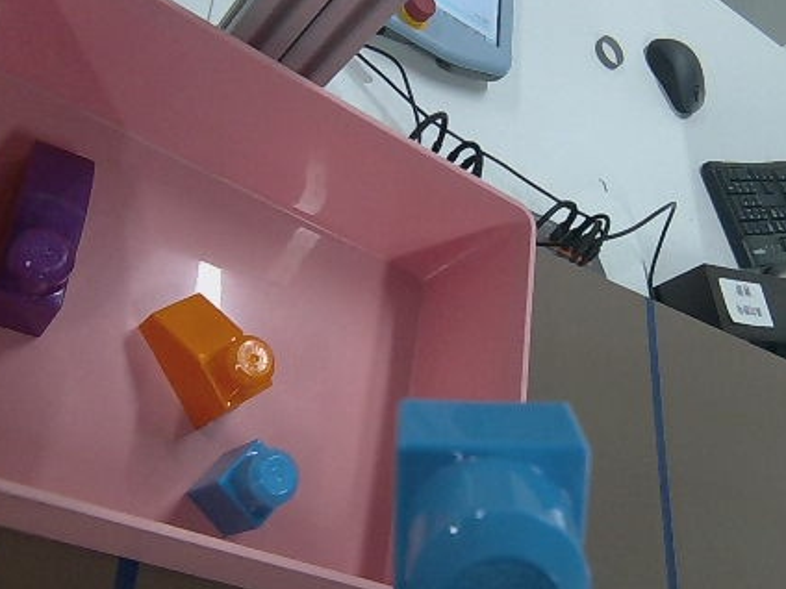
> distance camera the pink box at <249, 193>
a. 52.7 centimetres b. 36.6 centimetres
a. 52.7 centimetres
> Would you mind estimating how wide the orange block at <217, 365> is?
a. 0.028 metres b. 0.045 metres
b. 0.045 metres
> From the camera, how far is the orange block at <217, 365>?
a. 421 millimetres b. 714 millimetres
a. 421 millimetres
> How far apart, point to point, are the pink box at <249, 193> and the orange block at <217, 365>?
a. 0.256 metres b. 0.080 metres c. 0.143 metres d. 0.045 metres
c. 0.143 metres
